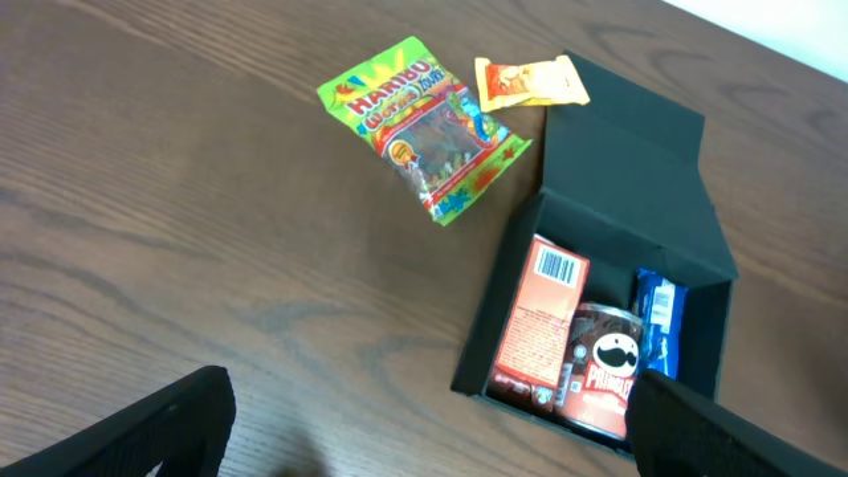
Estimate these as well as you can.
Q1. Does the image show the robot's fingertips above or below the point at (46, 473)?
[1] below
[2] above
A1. 2

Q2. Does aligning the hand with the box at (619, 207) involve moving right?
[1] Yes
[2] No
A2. 1

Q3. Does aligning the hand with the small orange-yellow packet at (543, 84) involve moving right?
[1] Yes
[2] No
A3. 1

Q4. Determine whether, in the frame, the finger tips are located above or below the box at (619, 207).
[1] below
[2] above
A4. 1

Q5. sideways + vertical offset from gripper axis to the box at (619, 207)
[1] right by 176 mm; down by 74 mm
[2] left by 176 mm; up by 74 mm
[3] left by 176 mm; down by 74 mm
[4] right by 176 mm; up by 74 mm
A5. 1

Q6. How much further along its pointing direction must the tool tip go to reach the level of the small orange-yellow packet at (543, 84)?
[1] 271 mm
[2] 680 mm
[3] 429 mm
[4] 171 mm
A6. 3

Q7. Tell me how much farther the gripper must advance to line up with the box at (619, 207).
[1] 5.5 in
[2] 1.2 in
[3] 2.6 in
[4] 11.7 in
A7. 4

